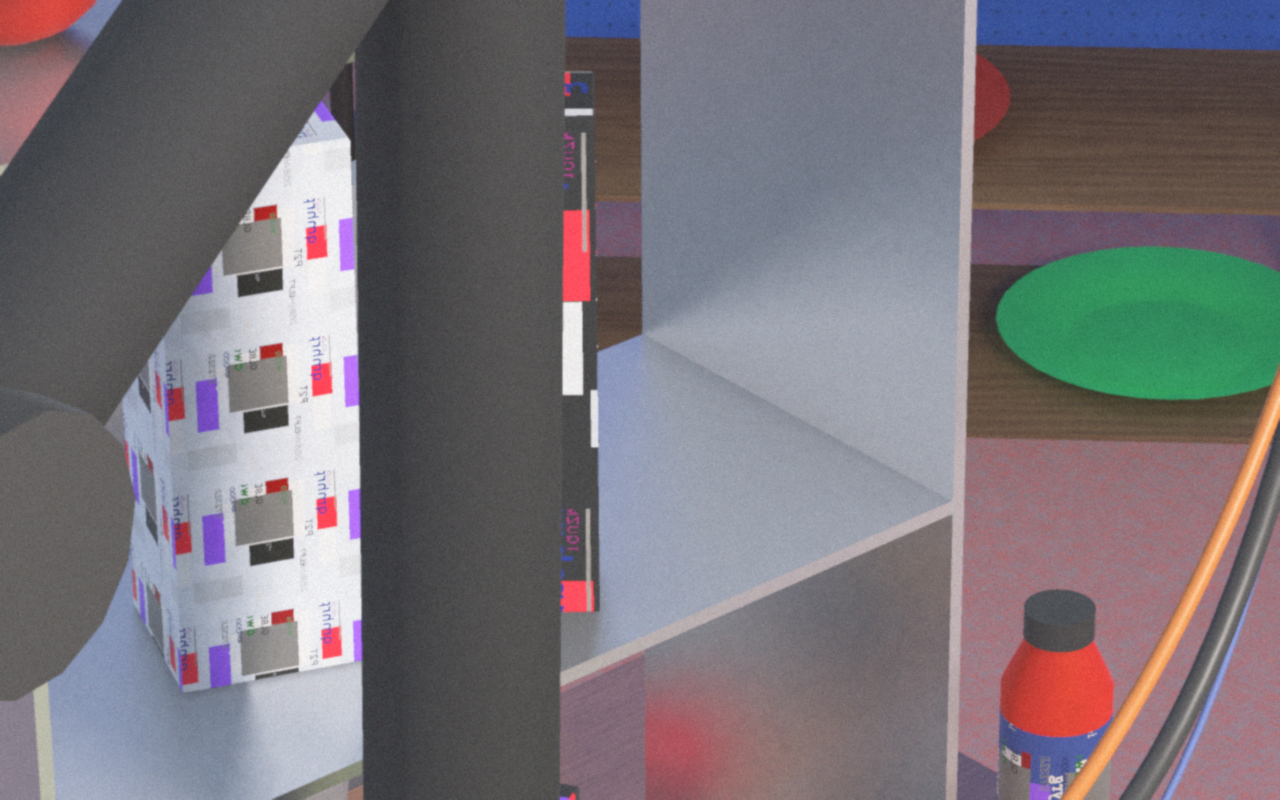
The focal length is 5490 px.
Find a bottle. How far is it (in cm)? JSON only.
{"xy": [1053, 701], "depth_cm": 228.2}
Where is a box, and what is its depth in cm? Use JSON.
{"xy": [257, 441], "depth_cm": 189.6}
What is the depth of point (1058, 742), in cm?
228.9
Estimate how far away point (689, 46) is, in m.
2.09
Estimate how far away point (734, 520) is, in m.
2.04
